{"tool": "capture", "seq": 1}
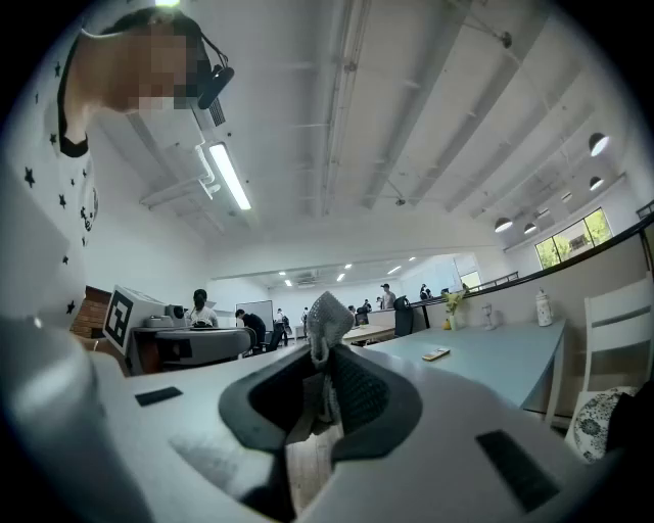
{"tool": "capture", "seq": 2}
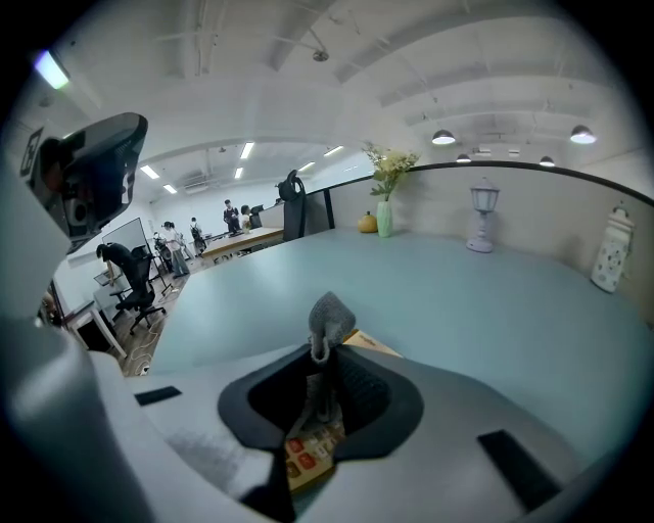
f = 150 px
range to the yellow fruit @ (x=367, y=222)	62 centimeters
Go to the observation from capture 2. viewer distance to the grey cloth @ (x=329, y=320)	10 centimeters
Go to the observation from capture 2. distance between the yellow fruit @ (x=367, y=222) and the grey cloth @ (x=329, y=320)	59 centimeters
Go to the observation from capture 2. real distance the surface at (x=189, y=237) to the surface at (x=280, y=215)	460 centimeters
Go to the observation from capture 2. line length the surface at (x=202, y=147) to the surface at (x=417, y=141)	577 centimeters
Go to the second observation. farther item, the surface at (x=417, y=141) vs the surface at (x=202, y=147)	the surface at (x=417, y=141)
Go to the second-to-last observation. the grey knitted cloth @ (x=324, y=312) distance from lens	10 centimeters
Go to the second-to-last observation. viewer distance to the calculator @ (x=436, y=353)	64 centimeters
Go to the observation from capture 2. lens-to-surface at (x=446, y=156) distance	407 centimeters
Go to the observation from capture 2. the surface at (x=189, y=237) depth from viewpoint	392 centimeters
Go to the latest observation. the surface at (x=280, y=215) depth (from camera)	155 centimeters
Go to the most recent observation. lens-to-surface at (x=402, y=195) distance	54 centimeters
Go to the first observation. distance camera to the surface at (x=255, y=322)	305 centimeters
